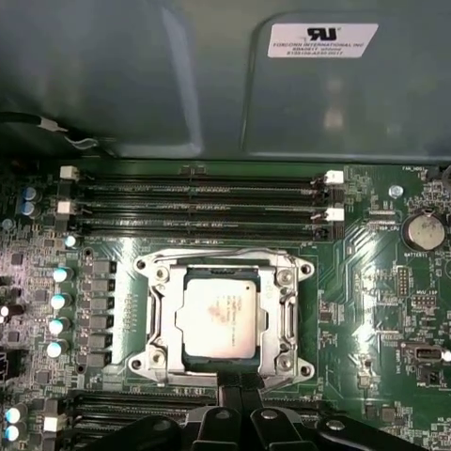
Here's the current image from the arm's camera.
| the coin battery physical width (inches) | 0.9 |
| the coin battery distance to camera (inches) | 8.1 |
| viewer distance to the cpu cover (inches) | 8.3 |
